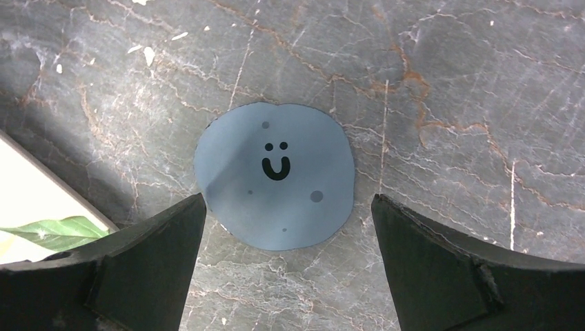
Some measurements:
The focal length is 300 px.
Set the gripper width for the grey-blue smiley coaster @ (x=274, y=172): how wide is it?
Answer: 3.3in
